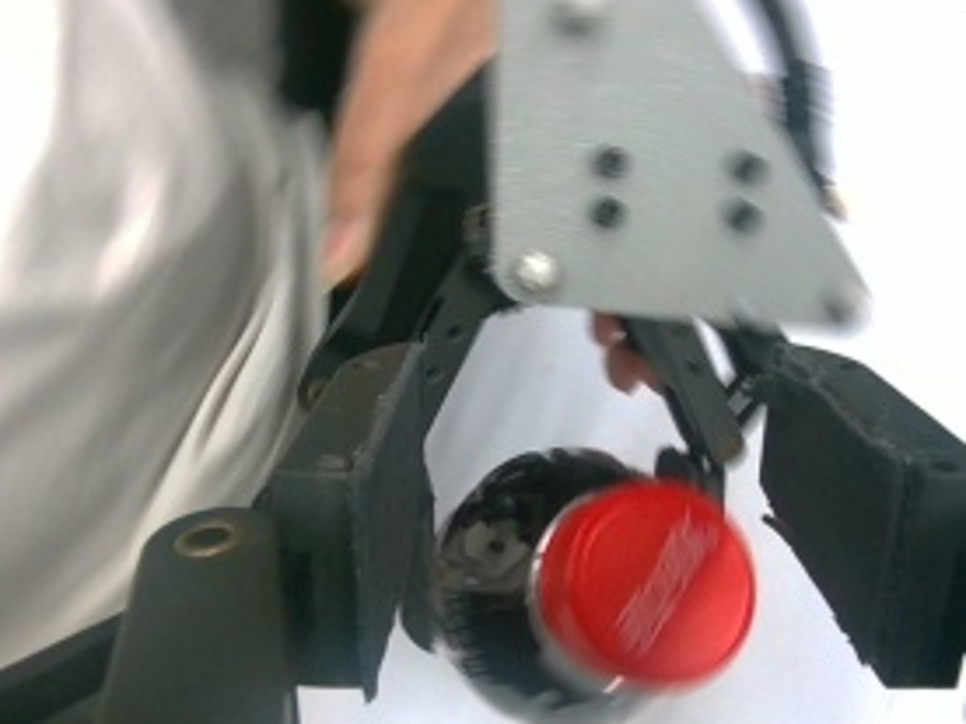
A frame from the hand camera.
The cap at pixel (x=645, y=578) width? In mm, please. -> 36 mm
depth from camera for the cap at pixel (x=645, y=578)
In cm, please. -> 12 cm
